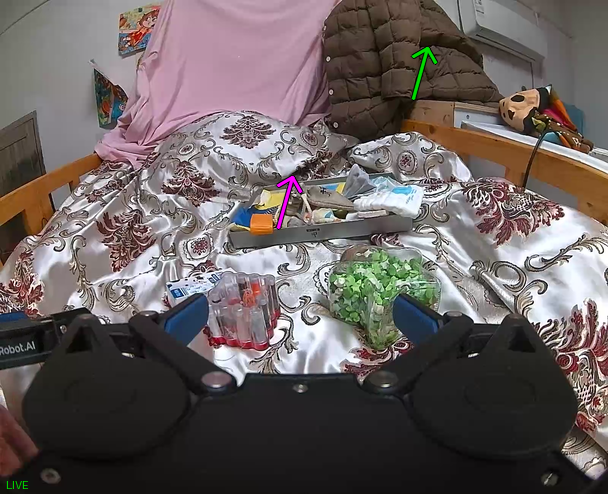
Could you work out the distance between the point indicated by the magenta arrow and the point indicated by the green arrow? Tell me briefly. About 0.656m.
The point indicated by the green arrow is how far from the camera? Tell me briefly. Close to 0.754m.
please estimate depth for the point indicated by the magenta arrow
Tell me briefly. Looks like 0.810m.
